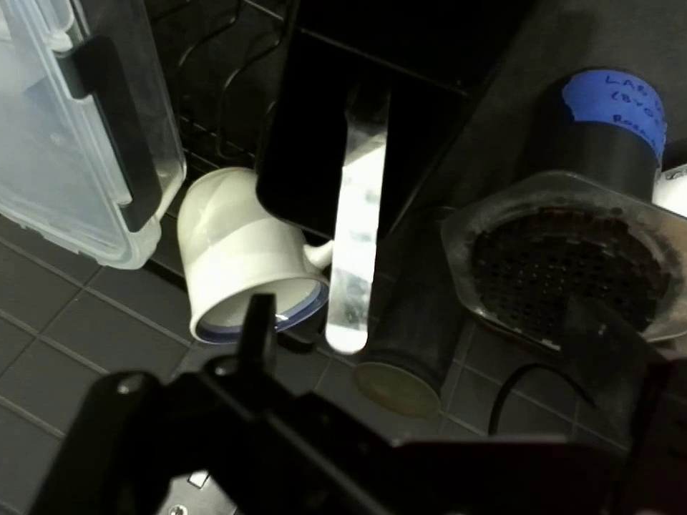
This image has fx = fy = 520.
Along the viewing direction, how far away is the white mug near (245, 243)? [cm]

30.7 cm

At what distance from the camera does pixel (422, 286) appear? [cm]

35.2 cm

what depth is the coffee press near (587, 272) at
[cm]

20.2 cm

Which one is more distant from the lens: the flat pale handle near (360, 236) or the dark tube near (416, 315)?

The dark tube

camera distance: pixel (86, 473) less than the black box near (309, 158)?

Yes

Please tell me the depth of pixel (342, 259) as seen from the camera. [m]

0.207 m

